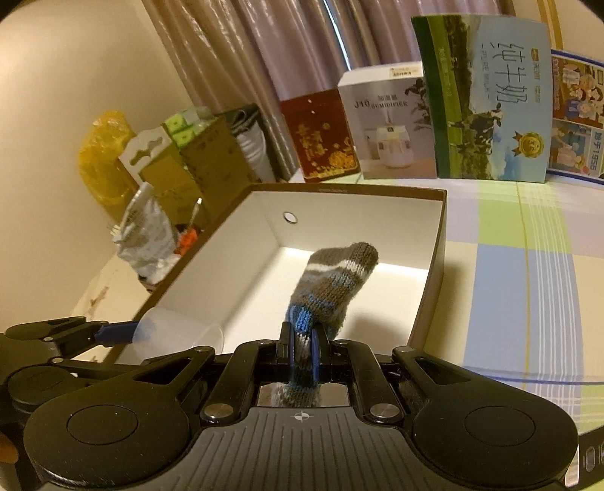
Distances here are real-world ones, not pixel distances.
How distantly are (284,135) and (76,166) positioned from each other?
1162 millimetres

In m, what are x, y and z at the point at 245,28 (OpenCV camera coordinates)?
(-0.280, -1.170, 1.043)

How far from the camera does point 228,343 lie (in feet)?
1.103

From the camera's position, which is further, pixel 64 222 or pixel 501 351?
pixel 64 222

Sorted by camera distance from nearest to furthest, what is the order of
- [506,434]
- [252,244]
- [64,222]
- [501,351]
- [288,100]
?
[506,434]
[501,351]
[252,244]
[288,100]
[64,222]

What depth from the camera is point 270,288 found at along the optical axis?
381 millimetres

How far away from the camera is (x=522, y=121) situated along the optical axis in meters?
0.279

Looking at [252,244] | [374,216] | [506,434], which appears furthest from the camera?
[252,244]

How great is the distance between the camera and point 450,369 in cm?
7.1

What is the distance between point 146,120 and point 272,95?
2.556 ft

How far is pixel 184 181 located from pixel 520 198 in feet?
3.398

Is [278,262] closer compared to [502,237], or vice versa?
[502,237]

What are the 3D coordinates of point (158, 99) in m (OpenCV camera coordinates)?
(-0.886, -1.006, 1.380)

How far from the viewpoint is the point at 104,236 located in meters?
1.286

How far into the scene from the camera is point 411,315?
0.284m

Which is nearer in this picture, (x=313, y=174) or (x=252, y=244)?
(x=252, y=244)

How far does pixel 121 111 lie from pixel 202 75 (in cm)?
53.9

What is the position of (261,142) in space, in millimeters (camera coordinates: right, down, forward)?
(-205, -617, 1377)

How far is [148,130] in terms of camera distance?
3.833ft

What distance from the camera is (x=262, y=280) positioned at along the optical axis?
397 mm

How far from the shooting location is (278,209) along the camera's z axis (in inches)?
14.44

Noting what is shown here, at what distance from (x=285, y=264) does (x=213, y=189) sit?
0.809 metres

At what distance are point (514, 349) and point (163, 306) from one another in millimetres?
368
